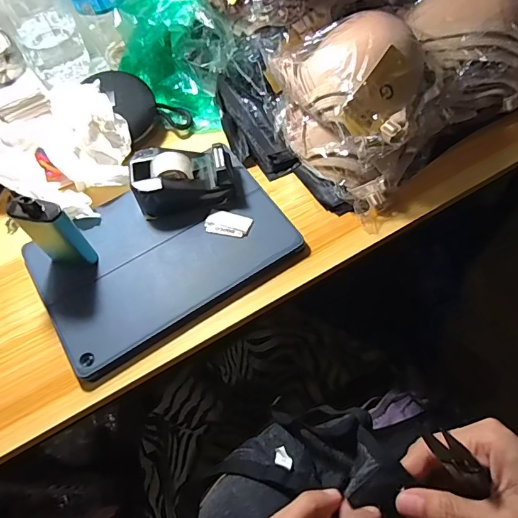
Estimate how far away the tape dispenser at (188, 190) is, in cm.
43.7
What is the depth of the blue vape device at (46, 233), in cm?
38.1
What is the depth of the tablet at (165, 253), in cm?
42.8
